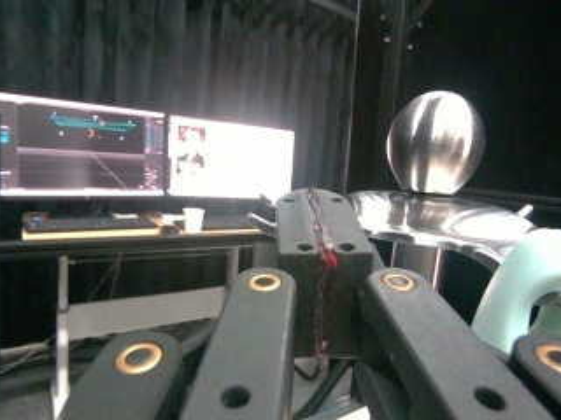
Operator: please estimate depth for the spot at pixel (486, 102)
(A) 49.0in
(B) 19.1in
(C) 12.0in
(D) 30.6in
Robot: (A) 49.0in
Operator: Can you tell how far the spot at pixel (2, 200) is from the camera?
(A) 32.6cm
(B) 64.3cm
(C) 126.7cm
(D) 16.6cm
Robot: (C) 126.7cm
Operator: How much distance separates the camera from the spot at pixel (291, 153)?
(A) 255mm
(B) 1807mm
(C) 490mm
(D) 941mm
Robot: (B) 1807mm
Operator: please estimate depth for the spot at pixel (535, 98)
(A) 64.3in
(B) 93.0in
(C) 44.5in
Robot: (C) 44.5in
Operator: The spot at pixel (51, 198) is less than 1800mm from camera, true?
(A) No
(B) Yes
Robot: (B) Yes
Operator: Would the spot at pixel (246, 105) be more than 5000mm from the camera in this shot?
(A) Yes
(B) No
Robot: (B) No
